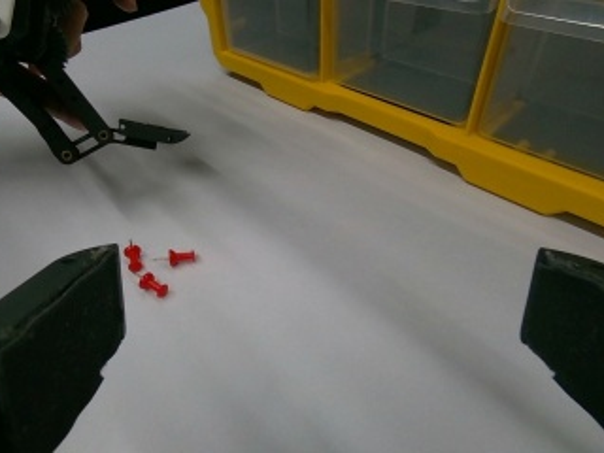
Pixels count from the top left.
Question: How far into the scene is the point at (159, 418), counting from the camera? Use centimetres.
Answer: 16

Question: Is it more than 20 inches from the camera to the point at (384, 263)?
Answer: No.

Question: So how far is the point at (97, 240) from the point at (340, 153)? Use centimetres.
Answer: 17

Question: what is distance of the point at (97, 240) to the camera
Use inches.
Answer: 9

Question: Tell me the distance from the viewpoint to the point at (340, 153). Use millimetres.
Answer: 288

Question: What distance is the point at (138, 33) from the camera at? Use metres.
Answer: 0.52

